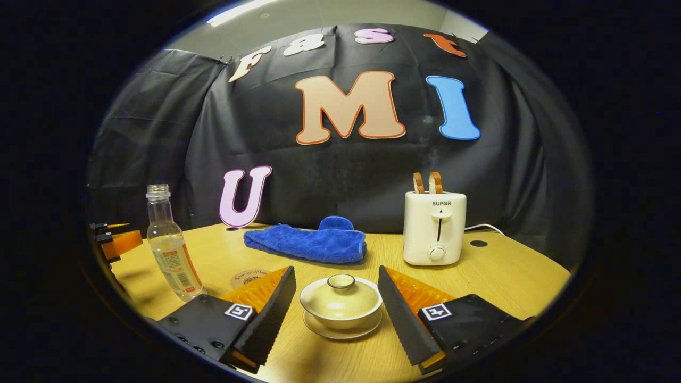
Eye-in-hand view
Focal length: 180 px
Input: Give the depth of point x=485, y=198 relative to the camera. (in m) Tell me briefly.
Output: Measured from the camera, point x=485, y=198 is 0.431 metres away.
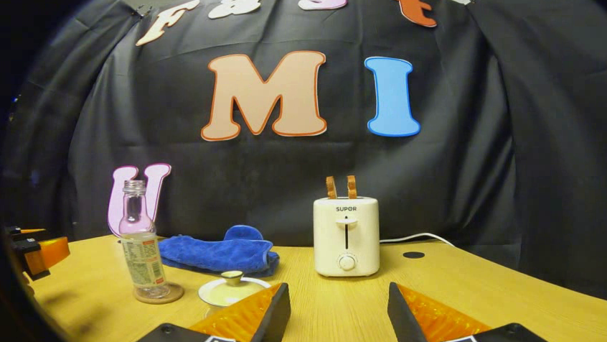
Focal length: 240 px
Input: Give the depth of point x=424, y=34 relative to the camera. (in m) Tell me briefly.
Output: Measured from the camera, point x=424, y=34 is 0.653 metres away.
